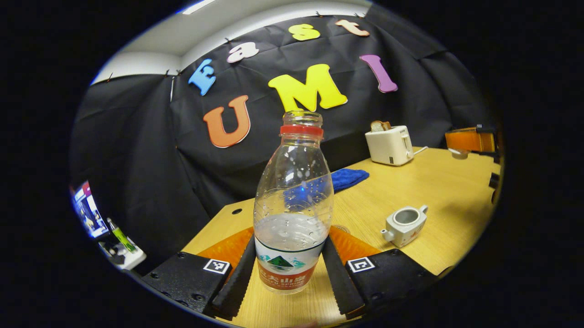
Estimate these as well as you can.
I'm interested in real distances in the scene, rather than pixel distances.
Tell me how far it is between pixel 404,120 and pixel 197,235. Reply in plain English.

Best guess: 113.3 cm.

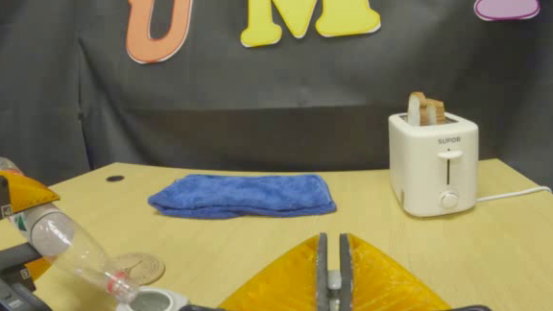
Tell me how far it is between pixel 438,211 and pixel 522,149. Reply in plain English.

Best guess: 32.5 cm.

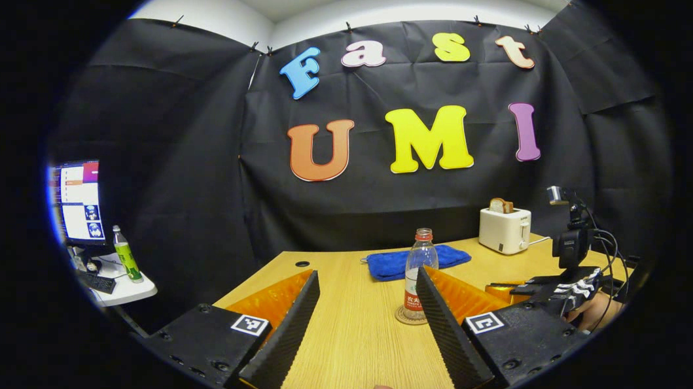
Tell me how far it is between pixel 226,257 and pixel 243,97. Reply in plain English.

Best guess: 87.2 cm.

